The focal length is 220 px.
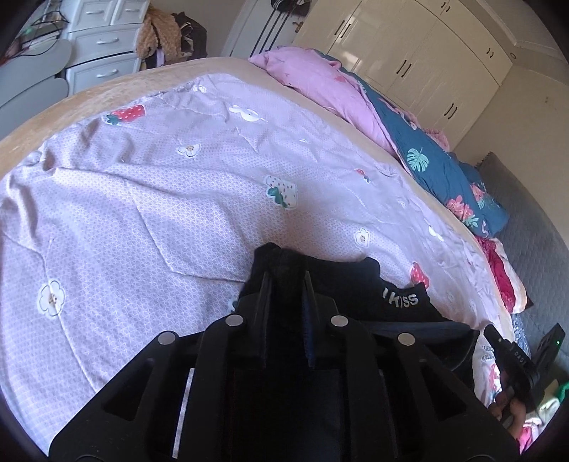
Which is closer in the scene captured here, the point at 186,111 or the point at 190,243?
the point at 190,243

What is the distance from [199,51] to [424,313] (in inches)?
87.46

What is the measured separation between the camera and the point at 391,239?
0.377m

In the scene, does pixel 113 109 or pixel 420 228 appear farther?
pixel 420 228

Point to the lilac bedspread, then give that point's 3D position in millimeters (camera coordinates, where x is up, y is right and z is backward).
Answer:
(142, 213), at (13, -139, -183)

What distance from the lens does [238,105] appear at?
0.418m

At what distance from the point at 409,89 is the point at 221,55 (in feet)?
8.440

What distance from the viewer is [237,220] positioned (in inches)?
9.18

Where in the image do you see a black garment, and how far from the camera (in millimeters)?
[356, 284], 246 millimeters

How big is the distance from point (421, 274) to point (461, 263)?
1.005 ft

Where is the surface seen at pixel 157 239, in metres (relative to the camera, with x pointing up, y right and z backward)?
(-0.012, -0.117, -0.177)

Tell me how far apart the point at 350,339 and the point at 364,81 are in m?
1.243

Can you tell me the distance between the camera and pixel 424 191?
83.7 centimetres

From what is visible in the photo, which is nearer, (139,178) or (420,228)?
(139,178)

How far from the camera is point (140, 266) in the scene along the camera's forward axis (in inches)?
6.18

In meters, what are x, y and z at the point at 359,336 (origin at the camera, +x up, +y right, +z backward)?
(-0.039, 0.027, -0.068)

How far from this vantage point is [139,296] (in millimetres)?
141

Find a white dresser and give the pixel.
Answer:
(103, 46)

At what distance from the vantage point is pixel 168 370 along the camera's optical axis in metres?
0.051

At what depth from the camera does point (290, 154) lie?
37.6 centimetres
